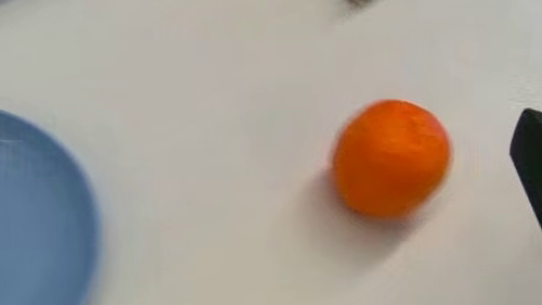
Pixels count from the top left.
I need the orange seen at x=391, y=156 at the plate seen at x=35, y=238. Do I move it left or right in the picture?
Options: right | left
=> left
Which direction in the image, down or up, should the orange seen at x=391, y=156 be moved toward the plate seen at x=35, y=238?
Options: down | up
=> down
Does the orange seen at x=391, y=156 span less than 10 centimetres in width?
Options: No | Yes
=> Yes
